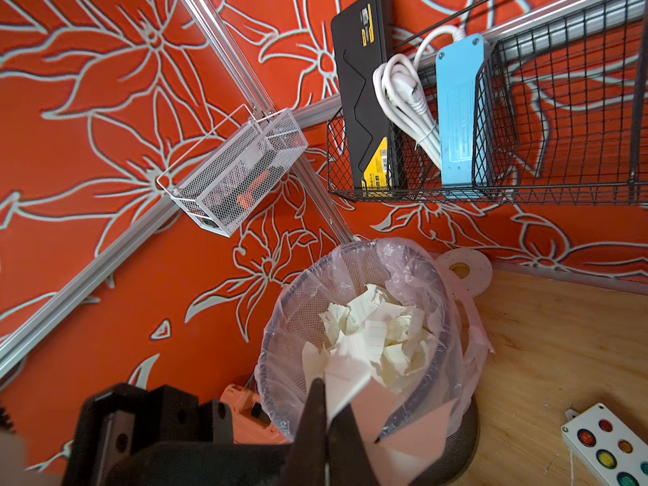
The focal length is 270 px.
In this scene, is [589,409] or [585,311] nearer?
[589,409]

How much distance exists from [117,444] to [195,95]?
0.611 m

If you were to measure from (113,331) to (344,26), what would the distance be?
0.618 m

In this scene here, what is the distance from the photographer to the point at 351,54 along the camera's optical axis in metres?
0.370

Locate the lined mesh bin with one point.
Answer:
[446, 336]

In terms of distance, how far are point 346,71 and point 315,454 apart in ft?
1.394

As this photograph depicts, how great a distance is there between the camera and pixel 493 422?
1.309ft

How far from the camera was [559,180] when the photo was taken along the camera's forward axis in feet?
1.275

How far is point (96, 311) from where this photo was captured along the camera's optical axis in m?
0.497

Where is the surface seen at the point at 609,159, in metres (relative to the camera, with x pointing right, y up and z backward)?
(0.359, 0.098, -0.333)

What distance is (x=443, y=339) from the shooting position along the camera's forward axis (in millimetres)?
241

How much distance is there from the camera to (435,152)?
0.345 meters

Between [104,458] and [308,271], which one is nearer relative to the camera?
[104,458]

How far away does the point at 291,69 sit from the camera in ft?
1.736

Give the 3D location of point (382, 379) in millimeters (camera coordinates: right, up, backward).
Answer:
(66, -145, -312)

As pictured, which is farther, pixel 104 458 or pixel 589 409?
pixel 589 409

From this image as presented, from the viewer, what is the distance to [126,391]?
11.7 centimetres

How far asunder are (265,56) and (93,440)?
612 millimetres
